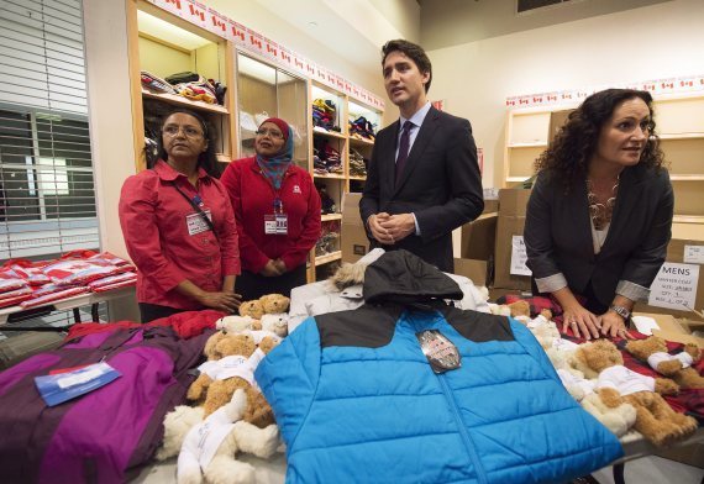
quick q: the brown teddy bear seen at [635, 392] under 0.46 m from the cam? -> no
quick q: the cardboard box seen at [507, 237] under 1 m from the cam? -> no
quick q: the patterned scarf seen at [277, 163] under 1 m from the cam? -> no
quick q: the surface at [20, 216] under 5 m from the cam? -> yes
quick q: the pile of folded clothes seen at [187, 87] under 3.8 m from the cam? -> yes
